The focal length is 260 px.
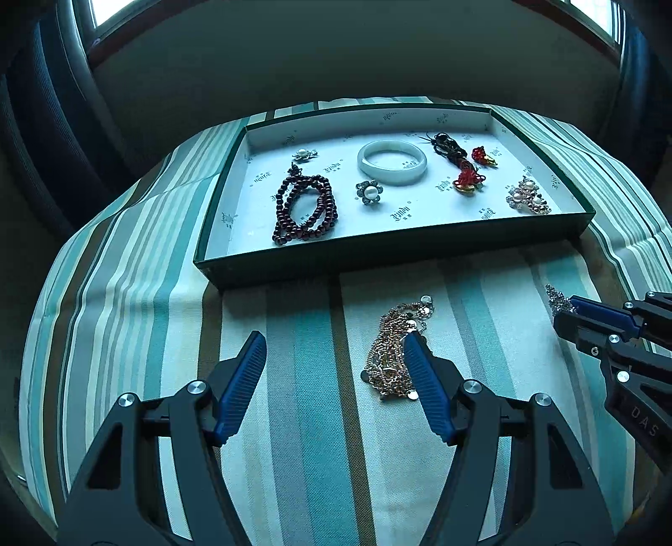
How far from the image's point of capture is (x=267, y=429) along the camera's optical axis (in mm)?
120

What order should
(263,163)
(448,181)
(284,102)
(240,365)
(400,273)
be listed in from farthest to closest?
1. (284,102)
2. (263,163)
3. (448,181)
4. (400,273)
5. (240,365)

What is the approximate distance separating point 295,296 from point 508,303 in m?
0.144

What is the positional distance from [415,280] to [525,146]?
0.774ft

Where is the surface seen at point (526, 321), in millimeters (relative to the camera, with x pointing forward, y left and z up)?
(135, -127, -33)

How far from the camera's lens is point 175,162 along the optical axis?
36.5cm

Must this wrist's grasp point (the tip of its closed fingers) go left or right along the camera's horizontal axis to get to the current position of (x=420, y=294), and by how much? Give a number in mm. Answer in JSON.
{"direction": "right", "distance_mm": 54}

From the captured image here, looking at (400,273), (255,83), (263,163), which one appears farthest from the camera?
(255,83)

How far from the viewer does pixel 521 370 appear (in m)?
0.118

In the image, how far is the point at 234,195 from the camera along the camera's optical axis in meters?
0.225

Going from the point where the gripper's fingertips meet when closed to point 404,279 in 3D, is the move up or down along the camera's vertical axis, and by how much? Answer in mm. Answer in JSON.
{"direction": "up", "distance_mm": 30}

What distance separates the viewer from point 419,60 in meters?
0.495

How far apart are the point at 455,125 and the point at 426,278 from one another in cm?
25.1

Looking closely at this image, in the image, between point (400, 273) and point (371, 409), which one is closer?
point (371, 409)

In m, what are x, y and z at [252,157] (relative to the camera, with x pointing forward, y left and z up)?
(0.278, 0.100, 0.138)

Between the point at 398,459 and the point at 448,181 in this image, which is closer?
the point at 398,459

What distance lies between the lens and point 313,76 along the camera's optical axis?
530 mm

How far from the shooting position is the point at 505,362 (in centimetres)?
12.4

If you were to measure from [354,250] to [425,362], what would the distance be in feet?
0.263

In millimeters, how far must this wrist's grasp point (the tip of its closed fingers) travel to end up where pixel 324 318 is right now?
27

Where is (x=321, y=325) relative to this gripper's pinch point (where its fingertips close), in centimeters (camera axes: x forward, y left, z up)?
(2.3, 0.8, 0.2)

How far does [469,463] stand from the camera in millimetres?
43

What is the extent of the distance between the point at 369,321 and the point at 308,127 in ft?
0.800

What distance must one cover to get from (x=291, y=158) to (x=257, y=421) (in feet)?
0.826

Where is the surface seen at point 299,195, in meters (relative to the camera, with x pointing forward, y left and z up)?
(0.222, 0.032, 0.068)

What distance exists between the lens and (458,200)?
0.658 ft

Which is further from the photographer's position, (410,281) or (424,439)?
(410,281)
